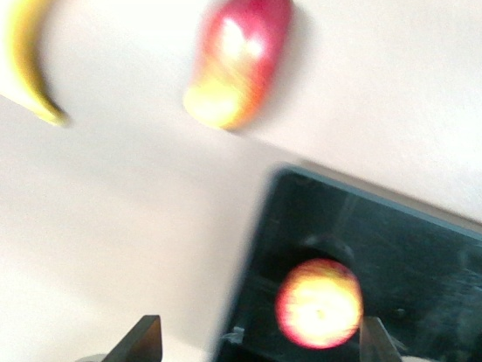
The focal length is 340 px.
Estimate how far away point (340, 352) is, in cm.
36.9
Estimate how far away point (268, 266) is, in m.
0.354
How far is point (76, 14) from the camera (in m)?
0.317
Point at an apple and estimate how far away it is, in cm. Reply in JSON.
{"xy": [318, 304], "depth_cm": 28.2}
